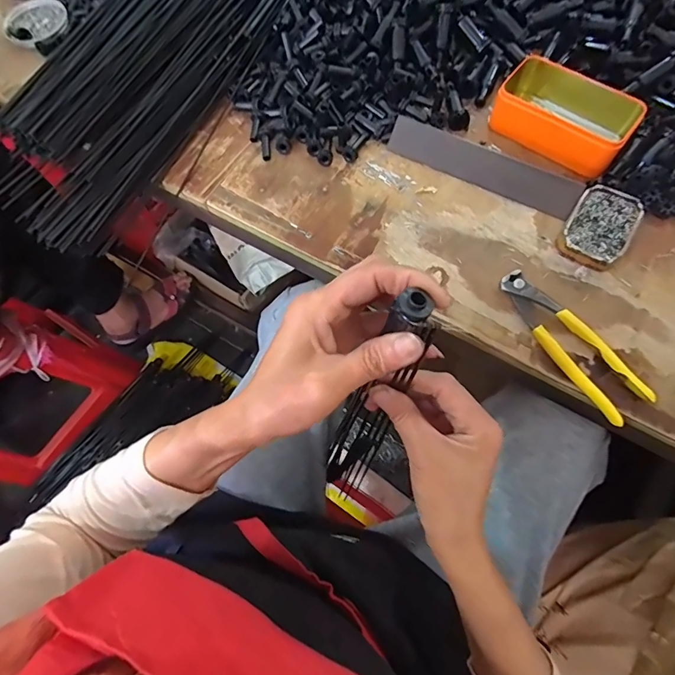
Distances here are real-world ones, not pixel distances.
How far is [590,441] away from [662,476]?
67.1cm

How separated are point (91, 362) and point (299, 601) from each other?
2.923ft

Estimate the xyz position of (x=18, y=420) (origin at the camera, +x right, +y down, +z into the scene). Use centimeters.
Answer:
(-88.5, 23.1, 116.1)

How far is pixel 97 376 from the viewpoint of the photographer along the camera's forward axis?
40.43 inches

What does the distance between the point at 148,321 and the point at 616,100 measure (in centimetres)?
95.8

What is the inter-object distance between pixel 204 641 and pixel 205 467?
101 millimetres

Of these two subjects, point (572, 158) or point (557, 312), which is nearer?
point (557, 312)

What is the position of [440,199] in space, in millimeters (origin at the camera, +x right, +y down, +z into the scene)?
(116, -156, 471)

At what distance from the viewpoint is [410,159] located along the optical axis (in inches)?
19.54

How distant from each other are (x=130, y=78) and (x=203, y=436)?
1.537 ft

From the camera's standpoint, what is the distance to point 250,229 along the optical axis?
0.479 meters

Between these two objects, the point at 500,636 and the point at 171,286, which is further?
the point at 171,286

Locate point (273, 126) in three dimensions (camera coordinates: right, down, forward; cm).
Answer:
(-7.7, -25.6, 50.9)

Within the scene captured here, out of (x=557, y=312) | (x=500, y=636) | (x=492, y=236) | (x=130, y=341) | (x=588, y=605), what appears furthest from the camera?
(x=130, y=341)

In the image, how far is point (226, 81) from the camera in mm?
524

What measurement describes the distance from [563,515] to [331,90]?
53.0 centimetres

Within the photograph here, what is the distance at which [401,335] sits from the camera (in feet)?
0.739

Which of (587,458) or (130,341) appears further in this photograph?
(130,341)

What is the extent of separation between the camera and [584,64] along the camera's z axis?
51.0 centimetres

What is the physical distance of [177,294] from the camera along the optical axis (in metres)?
1.067

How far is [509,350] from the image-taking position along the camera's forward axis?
40.9 cm

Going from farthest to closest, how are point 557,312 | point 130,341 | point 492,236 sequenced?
point 130,341, point 492,236, point 557,312

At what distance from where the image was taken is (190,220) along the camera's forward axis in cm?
111.7
